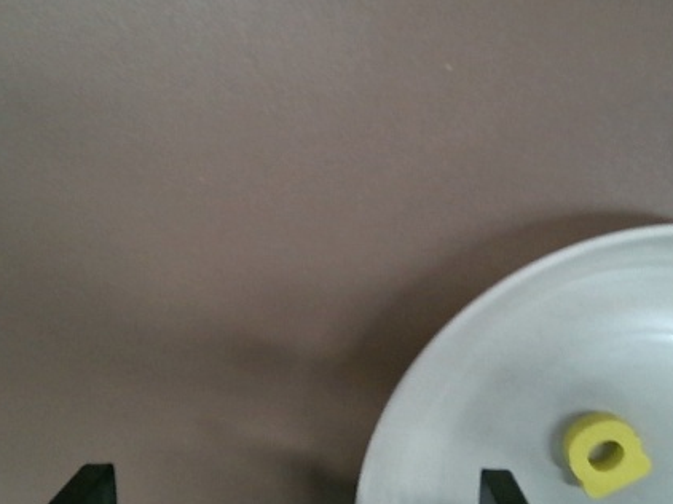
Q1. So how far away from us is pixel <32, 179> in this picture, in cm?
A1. Approximately 20.9 cm.

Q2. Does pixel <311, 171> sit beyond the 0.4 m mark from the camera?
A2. no

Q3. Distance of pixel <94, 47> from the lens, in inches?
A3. About 7.9 in from the camera.

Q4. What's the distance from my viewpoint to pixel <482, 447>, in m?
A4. Roughly 0.211 m.

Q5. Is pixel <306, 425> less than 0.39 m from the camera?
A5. yes

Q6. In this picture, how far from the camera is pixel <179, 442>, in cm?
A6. Close to 22.0 cm.

